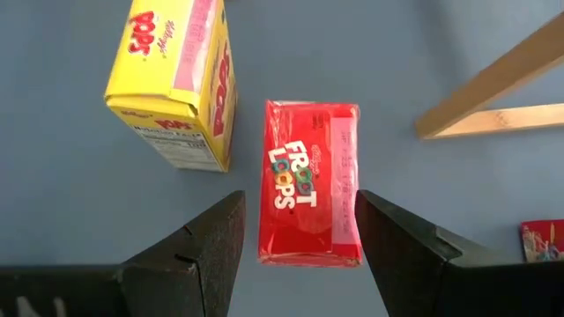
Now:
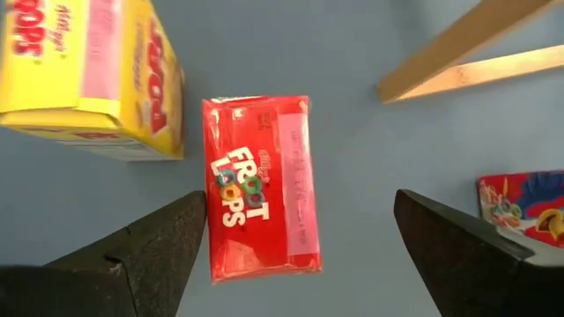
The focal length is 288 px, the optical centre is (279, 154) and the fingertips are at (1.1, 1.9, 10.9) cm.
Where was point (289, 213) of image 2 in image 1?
[335, 203]
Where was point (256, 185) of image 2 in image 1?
[307, 175]
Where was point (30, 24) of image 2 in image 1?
[144, 32]
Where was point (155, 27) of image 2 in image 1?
[227, 48]
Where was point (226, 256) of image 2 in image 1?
[274, 236]
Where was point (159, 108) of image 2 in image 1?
[220, 116]
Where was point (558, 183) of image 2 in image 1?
out of view
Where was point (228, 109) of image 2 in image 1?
[287, 110]
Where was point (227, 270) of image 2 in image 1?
[274, 250]
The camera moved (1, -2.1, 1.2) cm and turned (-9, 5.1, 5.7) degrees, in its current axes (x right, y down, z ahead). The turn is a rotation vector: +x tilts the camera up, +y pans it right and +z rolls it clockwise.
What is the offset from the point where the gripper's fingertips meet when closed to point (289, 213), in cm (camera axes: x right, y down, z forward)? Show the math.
Same point in image 1: (335, 203)
Lens distortion: small
Corrected for the turn = (335, 203) rotated by (9, -5.1, -5.7) degrees = (310, 153)
Shift in y = 153 − 213 = -60 px
Pixels from centre = 153 − 154 = -1 px
Depth = (focal length × move down − pixels from centre × move ahead) ÷ shift = (288 × (-2.1) − (-1) × 1.2) ÷ (-60) = (-604.8 − (-1.2)) ÷ (-60) = -603.6 ÷ (-60) = 10.1 cm
Right of the camera = (x − centre x) × depth ÷ focal length = (289 − 279) × 10.1 ÷ 288 = 0.4 cm
Down from the camera = (y − centre y) × depth ÷ focal length = (213 − 154) × 10.1 ÷ 288 = 2.1 cm
Offset = (right, down, depth) − fingertips = (0.4, 2.1, 10.1) − (1.1, 1.9, 10.9) = (-0.7, 0.2, -0.8) cm
Between the fingers? yes
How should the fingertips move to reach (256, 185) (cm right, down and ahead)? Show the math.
Same point in image 1: (307, 175)
Lens distortion: small
Corrected for the turn = (307, 175) rotated by (9, -5.1, -5.7) degrees = (281, 128)
Shift in y = 128 − 185 = -57 px
Pixels from centre = 128 − 154 = -26 px
Depth = (focal length × move down − pixels from centre × move ahead) ÷ shift = (288 × (-2.1) − (-26) × 1.2) ÷ (-57) = (-604.8 − (-31.2)) ÷ (-57) = -573.6 ÷ (-57) = 10.1 cm
Right of the camera = (x − centre x) × depth ÷ focal length = (256 − 279) × 10.1 ÷ 288 = -0.8 cm
Down from the camera = (y − centre y) × depth ÷ focal length = (185 − 154) × 10.1 ÷ 288 = 1.1 cm
Offset = (right, down, depth) − fingertips = (-0.8, 1.1, 10.1) − (1.1, 1.9, 10.9) = (-1.9, -0.8, -0.8) cm
Between the fingers? yes
